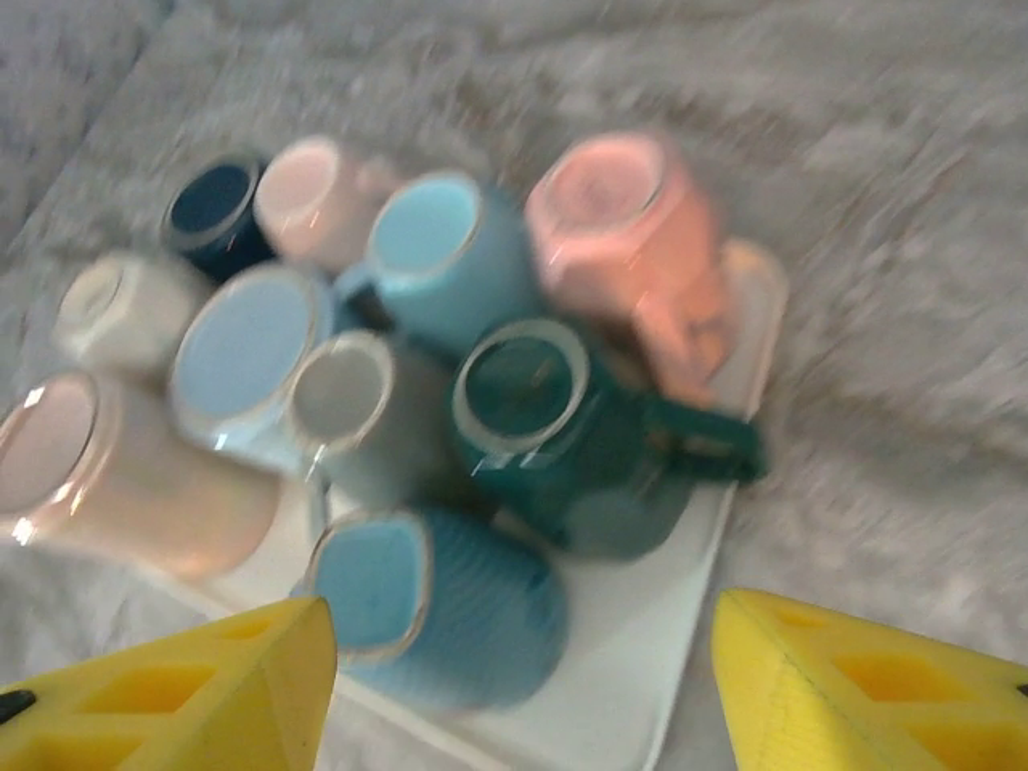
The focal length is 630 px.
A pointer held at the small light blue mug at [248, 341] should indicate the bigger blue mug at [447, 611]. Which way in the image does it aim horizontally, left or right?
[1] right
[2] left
1
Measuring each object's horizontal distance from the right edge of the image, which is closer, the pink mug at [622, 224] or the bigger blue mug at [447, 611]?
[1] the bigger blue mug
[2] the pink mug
2
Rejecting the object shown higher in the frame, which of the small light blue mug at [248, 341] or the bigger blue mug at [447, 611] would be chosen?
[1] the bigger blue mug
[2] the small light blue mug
1
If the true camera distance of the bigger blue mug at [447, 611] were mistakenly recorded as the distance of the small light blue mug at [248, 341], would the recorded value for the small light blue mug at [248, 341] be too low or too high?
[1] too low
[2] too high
1
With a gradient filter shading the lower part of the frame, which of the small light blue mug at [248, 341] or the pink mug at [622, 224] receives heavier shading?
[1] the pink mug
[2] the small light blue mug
2
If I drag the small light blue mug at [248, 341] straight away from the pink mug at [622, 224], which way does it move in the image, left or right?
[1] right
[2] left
2
